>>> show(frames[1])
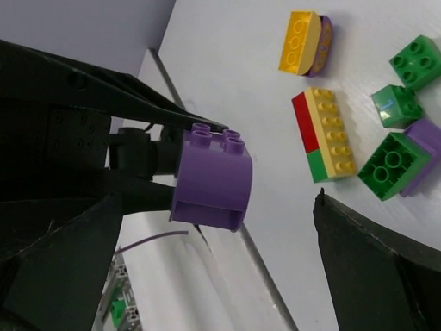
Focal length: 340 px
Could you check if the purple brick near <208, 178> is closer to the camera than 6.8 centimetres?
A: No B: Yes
A
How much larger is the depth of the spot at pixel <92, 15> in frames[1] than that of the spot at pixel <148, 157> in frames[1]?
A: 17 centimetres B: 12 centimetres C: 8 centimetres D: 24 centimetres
B
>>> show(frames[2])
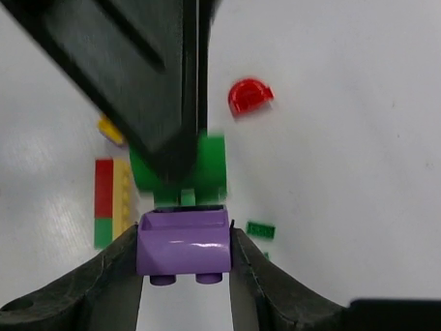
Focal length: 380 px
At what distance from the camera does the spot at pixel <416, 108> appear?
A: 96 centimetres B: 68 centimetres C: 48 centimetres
C
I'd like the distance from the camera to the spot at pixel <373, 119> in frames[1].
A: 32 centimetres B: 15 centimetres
A
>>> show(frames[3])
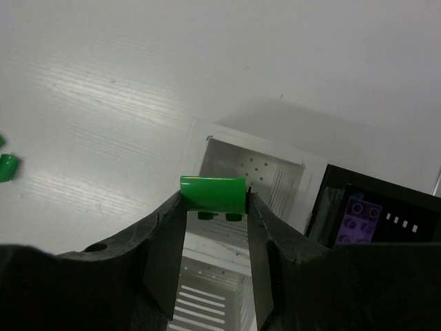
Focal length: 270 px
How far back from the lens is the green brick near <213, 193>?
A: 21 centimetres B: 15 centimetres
B
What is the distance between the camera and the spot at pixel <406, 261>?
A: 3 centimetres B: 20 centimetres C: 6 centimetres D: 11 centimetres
A
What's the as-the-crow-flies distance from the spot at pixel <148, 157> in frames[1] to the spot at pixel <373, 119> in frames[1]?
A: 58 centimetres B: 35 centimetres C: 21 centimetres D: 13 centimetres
B
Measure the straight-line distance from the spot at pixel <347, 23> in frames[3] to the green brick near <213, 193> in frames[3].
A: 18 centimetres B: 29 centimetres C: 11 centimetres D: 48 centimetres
B
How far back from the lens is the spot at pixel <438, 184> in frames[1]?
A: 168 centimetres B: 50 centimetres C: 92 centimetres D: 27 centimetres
D
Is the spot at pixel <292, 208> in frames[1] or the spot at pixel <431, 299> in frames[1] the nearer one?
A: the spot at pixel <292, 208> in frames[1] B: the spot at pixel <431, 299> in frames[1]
B
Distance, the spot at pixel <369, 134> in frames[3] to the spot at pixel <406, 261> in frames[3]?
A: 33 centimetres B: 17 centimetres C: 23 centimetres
A
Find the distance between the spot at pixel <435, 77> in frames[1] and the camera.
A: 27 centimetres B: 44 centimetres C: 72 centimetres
A
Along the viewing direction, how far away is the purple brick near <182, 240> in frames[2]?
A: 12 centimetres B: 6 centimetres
A
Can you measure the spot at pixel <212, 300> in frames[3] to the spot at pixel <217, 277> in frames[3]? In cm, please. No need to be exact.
4 centimetres.
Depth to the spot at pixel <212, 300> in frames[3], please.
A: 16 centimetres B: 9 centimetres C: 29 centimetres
C
